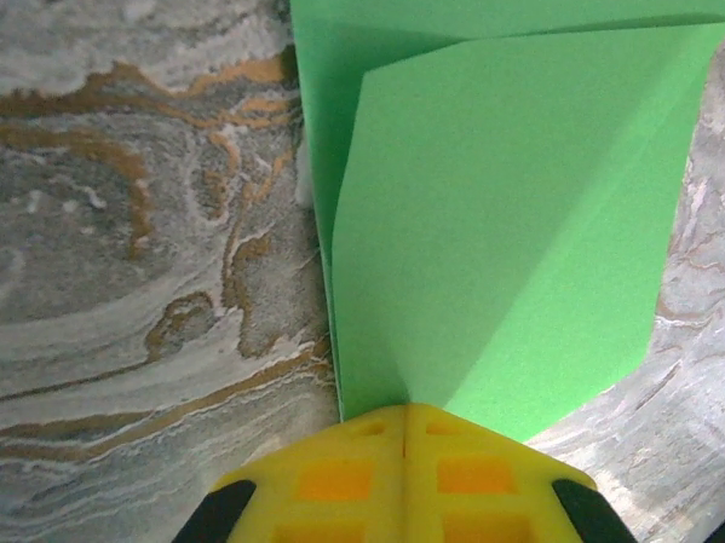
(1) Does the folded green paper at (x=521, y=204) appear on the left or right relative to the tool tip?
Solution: Right, no doubt.
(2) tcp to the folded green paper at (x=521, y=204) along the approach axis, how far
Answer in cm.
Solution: Looks like 1.4 cm.
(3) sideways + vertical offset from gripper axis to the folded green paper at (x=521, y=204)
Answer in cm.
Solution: It's 2.2 cm right and 4.2 cm up in the gripper's frame.
